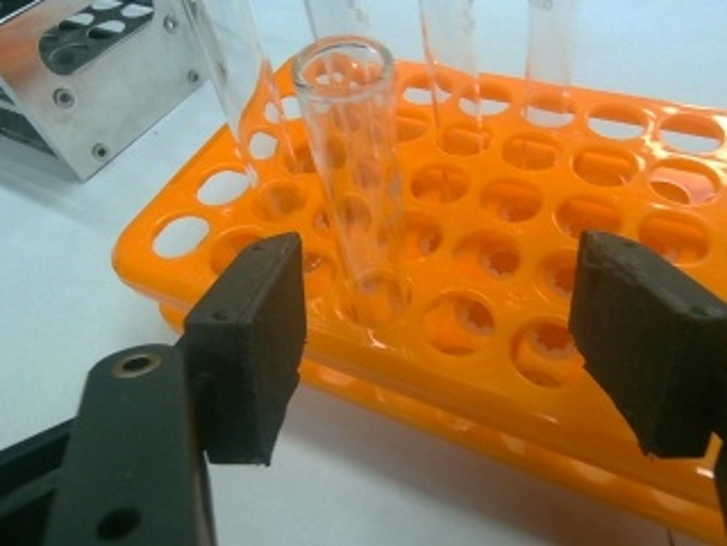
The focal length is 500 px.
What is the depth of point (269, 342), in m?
0.078
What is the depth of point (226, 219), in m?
0.150
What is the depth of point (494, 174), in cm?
15.1
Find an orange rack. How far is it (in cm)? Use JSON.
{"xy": [714, 183], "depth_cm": 14.3}
